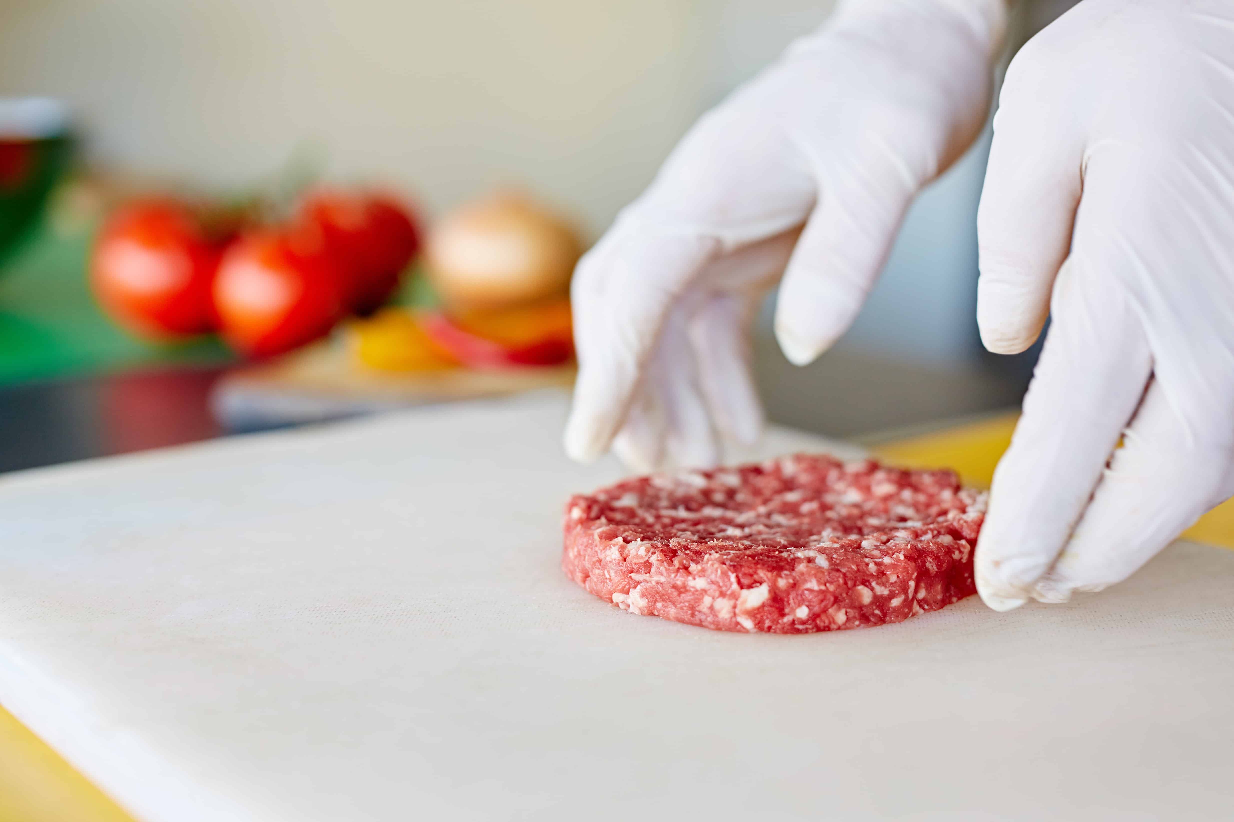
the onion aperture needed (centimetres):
7.6
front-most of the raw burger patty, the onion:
raw burger patty
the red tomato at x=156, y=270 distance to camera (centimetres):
88.6
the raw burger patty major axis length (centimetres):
12.1
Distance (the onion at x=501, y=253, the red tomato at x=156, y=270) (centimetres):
16.4
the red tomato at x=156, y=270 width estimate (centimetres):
6.6
